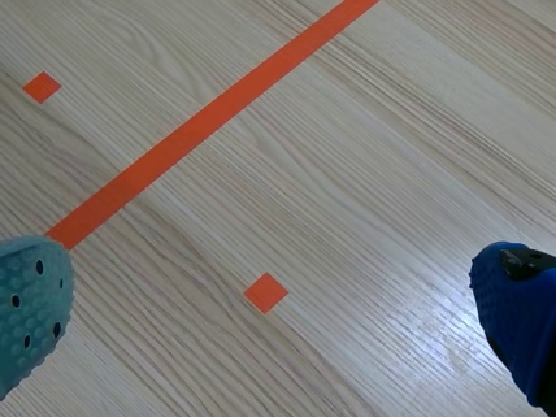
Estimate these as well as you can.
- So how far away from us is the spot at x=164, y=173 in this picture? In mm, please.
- Approximately 347 millimeters.
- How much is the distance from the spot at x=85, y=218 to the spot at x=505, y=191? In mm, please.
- The distance is about 280 millimeters.
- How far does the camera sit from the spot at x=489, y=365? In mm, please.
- Depth: 290 millimeters.
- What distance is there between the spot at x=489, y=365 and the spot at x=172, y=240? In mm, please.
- Somewhere around 209 millimeters.
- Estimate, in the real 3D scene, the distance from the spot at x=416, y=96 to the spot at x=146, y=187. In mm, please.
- Close to 204 millimeters.
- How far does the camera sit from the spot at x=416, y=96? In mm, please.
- The spot at x=416, y=96 sits about 377 millimeters away.
